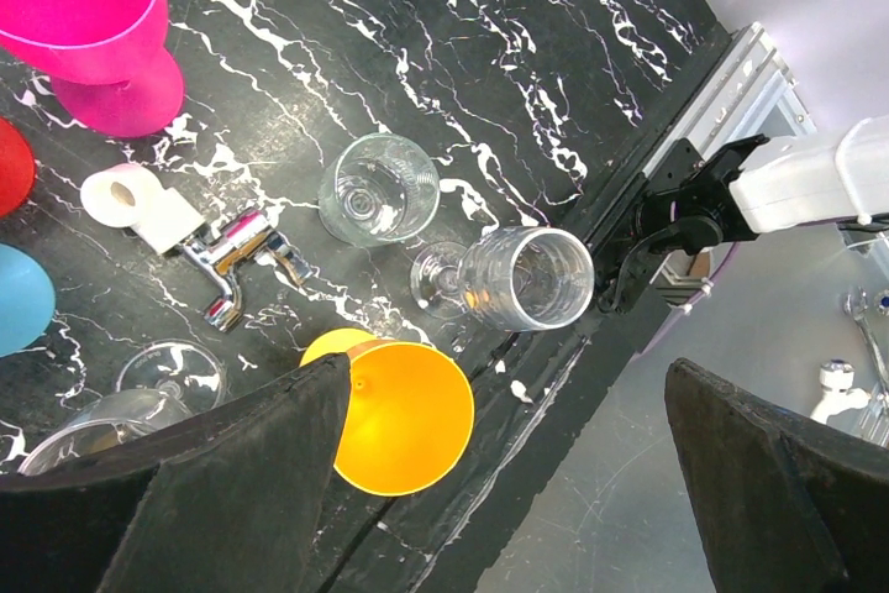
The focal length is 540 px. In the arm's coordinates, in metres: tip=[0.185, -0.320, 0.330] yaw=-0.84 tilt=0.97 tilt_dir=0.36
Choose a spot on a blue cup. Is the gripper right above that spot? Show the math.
Blue cup: pixel (27, 289)
Spot straight below the gripper: (327, 323)
Error right in the picture ≈ -0.185 m
Error up in the picture ≈ 0.023 m
Picture right, in the arm's axes = (cos(yaw), sin(yaw)) = (cos(-0.84), sin(-0.84)) = (0.667, -0.745)
Picture up, in the arm's axes = (-sin(yaw), cos(yaw)) = (0.745, 0.667)
Move = error right · picture right + error up · picture up = -0.185 · (0.667, -0.745) + 0.023 · (0.745, 0.667) = (-0.106, 0.153) m
New position = tip + move = (0.185, -0.320) + (-0.106, 0.153) = (0.079, -0.167) m
Distance to move = √((-0.106)² + 0.153²) = 0.186 m
Lined up (within 0.02 m)? 0.186 ≥ 0.02, so no
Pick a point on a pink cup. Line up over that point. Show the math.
Pink cup: pixel (56, 46)
Spot straight below the gripper: (327, 323)
Error right in the picture ≈ -0.133 m
Error up in the picture ≈ 0.120 m
Picture right, in the arm's axes = (cos(yaw), sin(yaw)) = (cos(-0.84), sin(-0.84)) = (0.667, -0.745)
Picture up, in the arm's axes = (-sin(yaw), cos(yaw)) = (0.745, 0.667)
Move = error right · picture right + error up · picture up = -0.133 · (0.667, -0.745) + 0.120 · (0.745, 0.667) = (0.001, 0.179) m
New position = tip + move = (0.185, -0.320) + (0.001, 0.179) = (0.186, -0.141) m
Distance to move = √(0.001² + 0.179²) = 0.179 m
Lined up before moving (within 0.02 m)? 0.179 ≥ 0.02, so no
